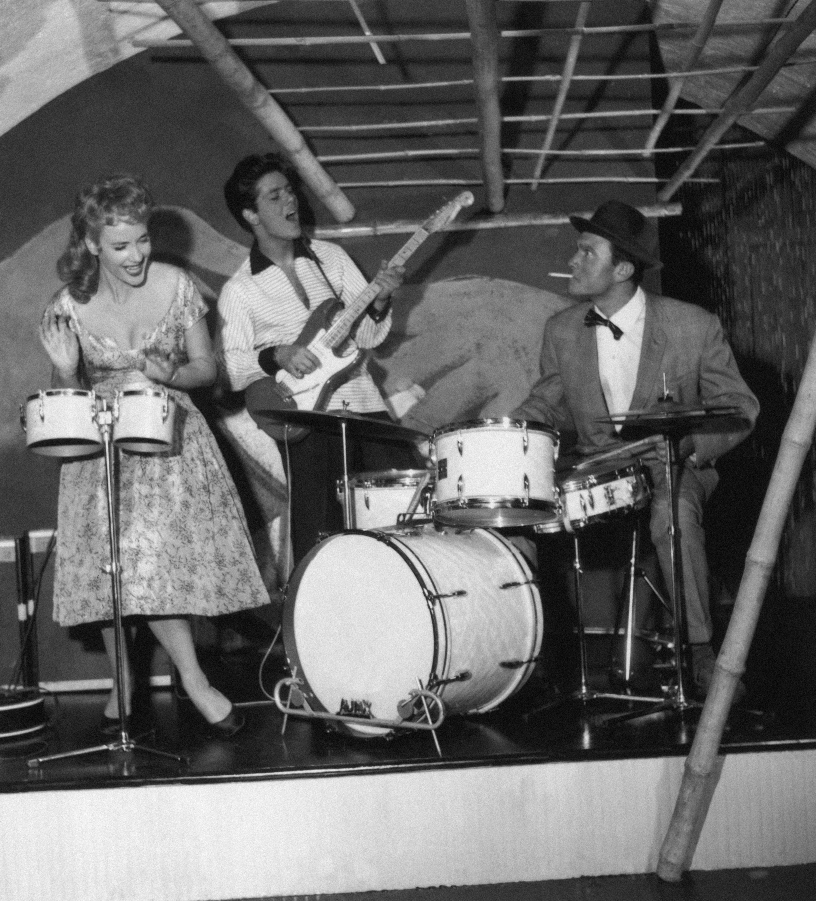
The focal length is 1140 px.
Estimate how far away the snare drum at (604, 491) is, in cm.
408.6
